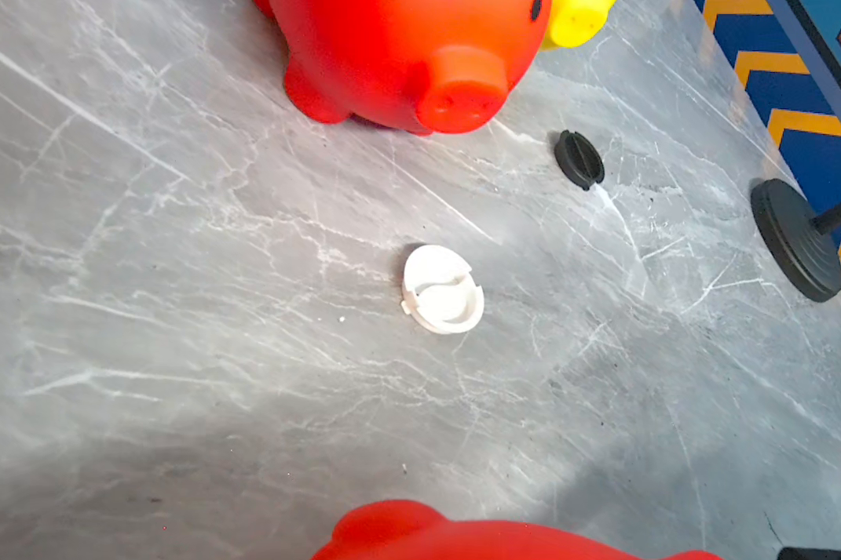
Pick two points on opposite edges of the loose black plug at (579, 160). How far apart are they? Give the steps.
Real size ≈ 3.5 cm
Edge pixels: (558, 133), (596, 183)
Size in pixels = sqrt((596 - 558)^2 + (183 - 133)^2) = 63 px
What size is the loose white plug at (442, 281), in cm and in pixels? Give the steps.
Real size ≈ 3.5 cm
Edge pixels: (442, 246), (442, 334)
Size in pixels = 334 - 246 = 88 px
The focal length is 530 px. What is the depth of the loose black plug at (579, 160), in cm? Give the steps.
Depth = focal length * real size / size in pixels = 530 * 3.5 / 63 = 29.4 cm
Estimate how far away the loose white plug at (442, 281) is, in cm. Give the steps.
Depth = focal length * real size / size in pixels = 530 * 3.5 / 88 = 21.1 cm
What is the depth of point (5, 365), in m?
0.125
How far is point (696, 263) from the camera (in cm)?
36.0
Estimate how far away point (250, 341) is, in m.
0.162
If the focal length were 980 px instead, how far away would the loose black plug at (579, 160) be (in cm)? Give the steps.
Depth = focal length * real size / size in pixels = 980 * 3.5 / 63 = 54.4 cm
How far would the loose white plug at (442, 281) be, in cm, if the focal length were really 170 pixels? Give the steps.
Depth = focal length * real size / size in pixels = 170 * 3.5 / 88 = 6.8 cm
